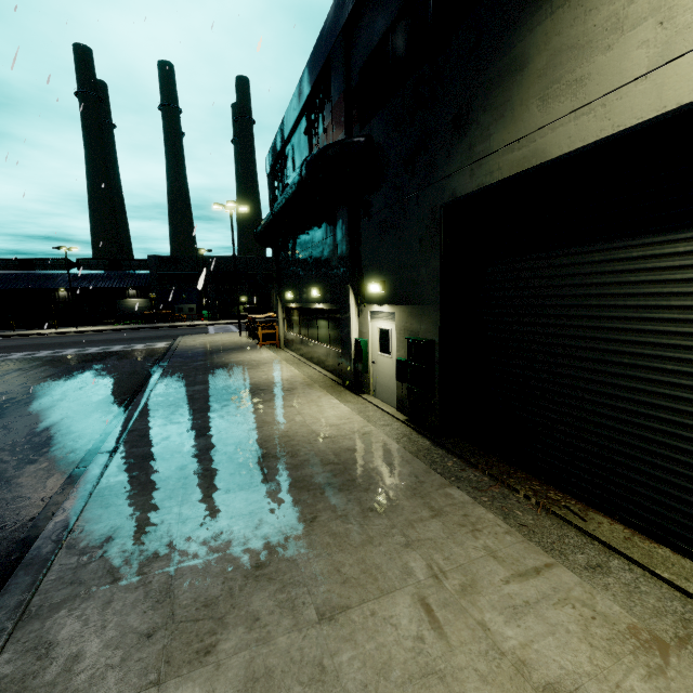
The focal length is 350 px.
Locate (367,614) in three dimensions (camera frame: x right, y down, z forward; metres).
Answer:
(0.19, 2.40, 3.11)

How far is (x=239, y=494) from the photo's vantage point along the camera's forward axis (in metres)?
5.11

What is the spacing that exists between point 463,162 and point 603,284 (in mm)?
3074

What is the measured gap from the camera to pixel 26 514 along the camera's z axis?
5.23 m

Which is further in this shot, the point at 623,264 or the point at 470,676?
the point at 623,264

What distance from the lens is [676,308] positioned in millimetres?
3639

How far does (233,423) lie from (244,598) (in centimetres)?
502

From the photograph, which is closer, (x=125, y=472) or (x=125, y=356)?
(x=125, y=472)

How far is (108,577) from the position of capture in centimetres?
363

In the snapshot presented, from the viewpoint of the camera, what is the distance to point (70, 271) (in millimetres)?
56469

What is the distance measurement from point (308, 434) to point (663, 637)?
18.3ft

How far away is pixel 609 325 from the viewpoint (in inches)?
168

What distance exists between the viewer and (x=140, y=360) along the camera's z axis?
19234 mm

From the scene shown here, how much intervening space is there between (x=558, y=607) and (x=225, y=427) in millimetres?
6637

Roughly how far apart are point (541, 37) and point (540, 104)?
801 mm

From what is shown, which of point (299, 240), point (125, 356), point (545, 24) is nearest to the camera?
point (545, 24)

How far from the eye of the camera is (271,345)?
22297 millimetres

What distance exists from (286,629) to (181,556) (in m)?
1.62

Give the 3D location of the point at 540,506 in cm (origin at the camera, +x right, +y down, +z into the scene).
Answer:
(268, 221, 479)

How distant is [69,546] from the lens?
4125 millimetres

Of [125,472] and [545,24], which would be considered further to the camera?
[125,472]

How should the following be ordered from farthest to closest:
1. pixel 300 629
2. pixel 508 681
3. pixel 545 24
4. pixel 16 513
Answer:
pixel 16 513 > pixel 545 24 > pixel 300 629 > pixel 508 681

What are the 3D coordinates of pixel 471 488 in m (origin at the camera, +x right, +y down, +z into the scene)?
(1.91, 2.18, 5.30)
